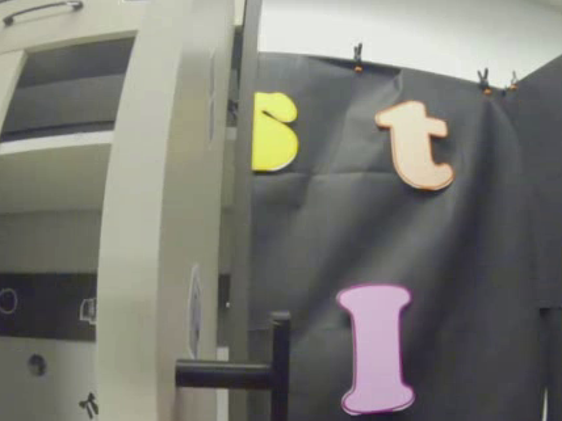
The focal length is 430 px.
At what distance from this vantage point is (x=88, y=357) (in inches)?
19.82

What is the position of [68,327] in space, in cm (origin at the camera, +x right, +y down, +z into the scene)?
(-29.9, 17.1, 51.4)

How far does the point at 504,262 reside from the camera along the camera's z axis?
2.961 ft

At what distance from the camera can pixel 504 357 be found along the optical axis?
82.7cm

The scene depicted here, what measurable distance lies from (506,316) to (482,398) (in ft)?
0.734

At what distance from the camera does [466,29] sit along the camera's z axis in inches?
47.36

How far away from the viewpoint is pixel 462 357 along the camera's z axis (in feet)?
2.670

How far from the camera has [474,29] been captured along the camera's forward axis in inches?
47.80

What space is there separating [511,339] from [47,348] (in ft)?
3.136

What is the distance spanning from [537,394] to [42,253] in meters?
1.112

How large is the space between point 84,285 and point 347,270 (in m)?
0.512

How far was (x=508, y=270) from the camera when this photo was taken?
89.8 cm

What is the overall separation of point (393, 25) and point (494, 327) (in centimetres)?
99.6

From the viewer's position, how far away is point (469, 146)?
3.181 feet

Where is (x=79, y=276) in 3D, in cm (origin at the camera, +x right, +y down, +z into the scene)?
(-28.4, 9.3, 53.9)

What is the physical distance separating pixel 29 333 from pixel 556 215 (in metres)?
1.127

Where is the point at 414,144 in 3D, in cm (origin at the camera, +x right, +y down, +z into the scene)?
(30.7, -18.6, 94.9)

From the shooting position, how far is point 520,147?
1.032 meters
